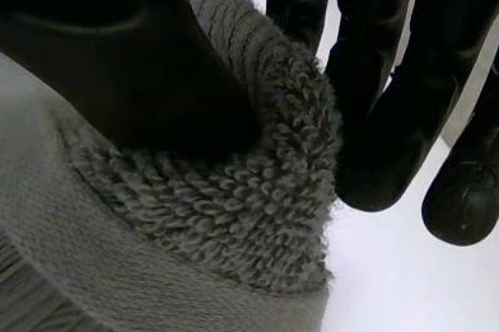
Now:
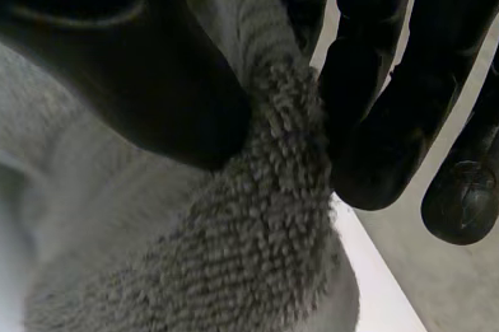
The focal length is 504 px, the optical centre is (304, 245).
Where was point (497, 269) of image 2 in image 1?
out of view
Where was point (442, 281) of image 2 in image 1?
out of view
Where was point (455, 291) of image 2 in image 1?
out of view
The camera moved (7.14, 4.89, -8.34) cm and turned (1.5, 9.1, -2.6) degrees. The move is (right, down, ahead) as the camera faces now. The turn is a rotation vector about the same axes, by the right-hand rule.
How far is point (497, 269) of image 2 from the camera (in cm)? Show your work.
Match in image 1: out of view, so can't triangulate
Depth by eye ~ 66.5 cm
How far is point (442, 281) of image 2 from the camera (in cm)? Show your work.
Match in image 1: out of view, so can't triangulate
Depth by eye ~ 70.0 cm
